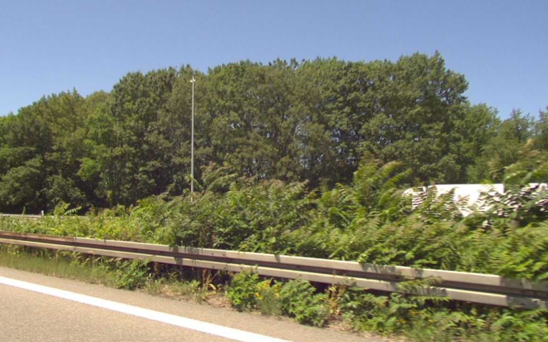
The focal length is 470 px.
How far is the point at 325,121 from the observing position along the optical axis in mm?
60273

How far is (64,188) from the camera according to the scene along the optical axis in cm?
6684

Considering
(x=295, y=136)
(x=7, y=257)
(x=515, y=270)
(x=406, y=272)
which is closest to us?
(x=515, y=270)

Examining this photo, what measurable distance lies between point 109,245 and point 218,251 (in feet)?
8.65

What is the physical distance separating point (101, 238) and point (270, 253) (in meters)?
3.78

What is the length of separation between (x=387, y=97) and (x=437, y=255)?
58.3m

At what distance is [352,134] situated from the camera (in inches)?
2467

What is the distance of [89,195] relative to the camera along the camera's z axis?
70548 mm

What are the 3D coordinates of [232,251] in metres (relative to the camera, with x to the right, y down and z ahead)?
(-0.68, 1.27, 7.54)

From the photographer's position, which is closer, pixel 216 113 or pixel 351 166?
pixel 216 113

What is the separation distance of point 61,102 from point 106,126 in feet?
39.0

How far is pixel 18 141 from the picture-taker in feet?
226

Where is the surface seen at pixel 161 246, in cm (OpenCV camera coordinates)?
(-192, 125, 773)

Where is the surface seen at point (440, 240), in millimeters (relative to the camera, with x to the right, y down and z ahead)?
(1918, 803, 5764)

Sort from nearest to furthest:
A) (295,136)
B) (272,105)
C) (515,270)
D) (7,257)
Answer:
1. (515,270)
2. (7,257)
3. (295,136)
4. (272,105)

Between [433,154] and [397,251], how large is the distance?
5515 centimetres

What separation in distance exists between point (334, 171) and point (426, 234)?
59.1 metres

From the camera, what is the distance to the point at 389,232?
20.5 feet

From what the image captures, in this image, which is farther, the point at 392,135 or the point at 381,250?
the point at 392,135

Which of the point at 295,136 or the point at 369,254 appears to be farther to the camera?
the point at 295,136

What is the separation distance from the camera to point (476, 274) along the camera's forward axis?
519cm

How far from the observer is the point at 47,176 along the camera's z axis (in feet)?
235

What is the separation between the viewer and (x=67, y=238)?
32.5ft
